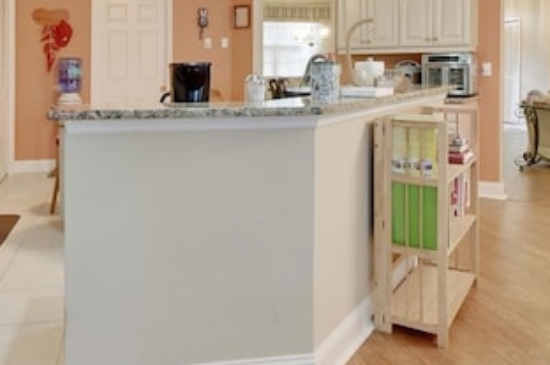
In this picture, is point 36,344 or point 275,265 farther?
point 36,344

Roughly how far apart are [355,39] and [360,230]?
3.70m

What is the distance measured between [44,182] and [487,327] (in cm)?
454

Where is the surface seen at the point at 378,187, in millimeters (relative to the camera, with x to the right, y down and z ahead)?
(425, 16, 2427)

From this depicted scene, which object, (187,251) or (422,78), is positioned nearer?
(187,251)

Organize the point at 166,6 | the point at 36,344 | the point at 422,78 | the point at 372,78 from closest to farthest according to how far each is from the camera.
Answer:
the point at 36,344 → the point at 372,78 → the point at 422,78 → the point at 166,6

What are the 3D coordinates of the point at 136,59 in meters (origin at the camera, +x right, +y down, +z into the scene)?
(-1.62, -1.44, 6.44)

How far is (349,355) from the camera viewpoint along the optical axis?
2306 millimetres

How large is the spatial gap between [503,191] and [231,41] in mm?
3359

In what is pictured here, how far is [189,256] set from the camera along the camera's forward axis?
6.20 ft

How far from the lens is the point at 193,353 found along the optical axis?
193 cm

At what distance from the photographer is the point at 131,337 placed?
186 centimetres

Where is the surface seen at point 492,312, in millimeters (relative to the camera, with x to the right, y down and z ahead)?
(1006, 599, 2788)

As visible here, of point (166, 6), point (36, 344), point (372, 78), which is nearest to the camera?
point (36, 344)

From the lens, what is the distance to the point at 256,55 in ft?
21.3

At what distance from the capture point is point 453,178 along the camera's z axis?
8.44 ft

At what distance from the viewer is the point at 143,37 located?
6411 mm

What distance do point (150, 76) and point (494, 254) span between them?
435 cm

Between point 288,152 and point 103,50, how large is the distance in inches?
198

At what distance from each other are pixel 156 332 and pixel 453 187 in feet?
5.32

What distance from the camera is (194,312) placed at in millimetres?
1915

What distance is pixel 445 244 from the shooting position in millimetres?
2375

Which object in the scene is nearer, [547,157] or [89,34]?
[89,34]
